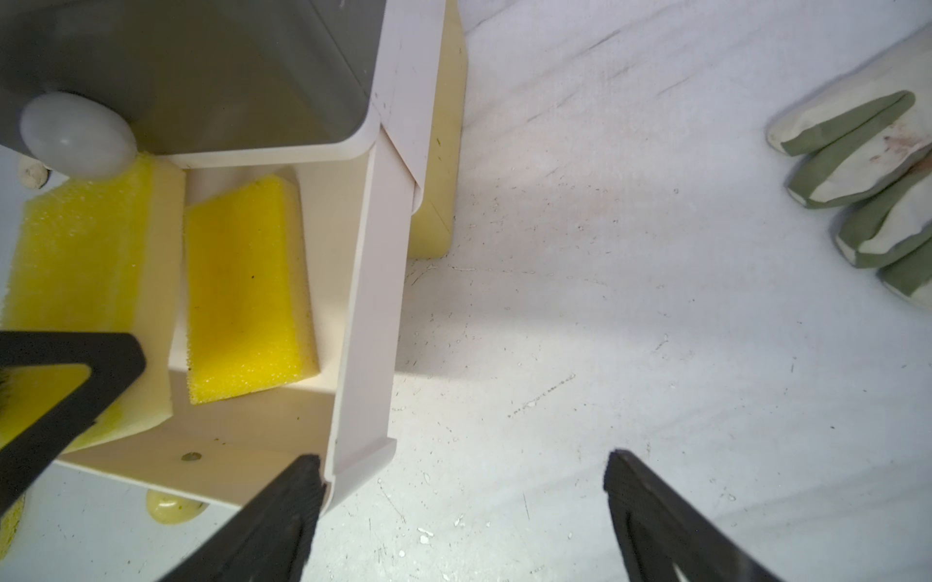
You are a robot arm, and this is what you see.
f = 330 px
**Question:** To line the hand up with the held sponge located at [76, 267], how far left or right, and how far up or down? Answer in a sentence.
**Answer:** Move 152 mm to the left and 36 mm up to align with the held sponge located at [76, 267].

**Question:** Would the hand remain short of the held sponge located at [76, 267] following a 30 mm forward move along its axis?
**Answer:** yes

